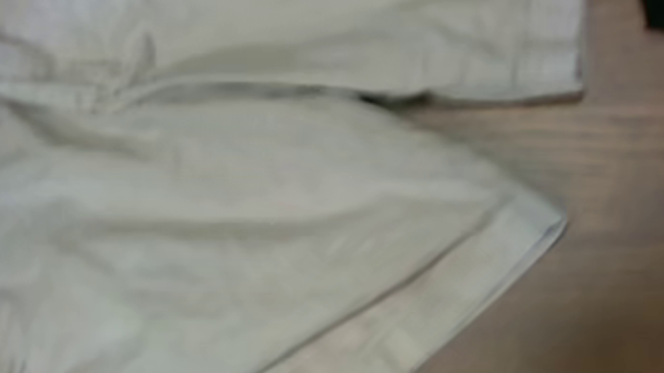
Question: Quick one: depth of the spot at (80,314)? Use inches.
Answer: Approx. 17.2 inches

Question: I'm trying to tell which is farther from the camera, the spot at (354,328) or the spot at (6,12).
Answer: The spot at (6,12)

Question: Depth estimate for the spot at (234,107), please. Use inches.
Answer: Approx. 16.9 inches

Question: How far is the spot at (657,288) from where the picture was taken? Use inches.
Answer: Approx. 13.5 inches

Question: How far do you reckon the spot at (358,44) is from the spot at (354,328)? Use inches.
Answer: Approx. 7.1 inches

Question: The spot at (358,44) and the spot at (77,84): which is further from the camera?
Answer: The spot at (77,84)

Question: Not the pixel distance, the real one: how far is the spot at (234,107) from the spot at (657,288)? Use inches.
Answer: Approx. 10.9 inches

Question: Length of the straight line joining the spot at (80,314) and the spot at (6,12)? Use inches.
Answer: Approx. 10.5 inches

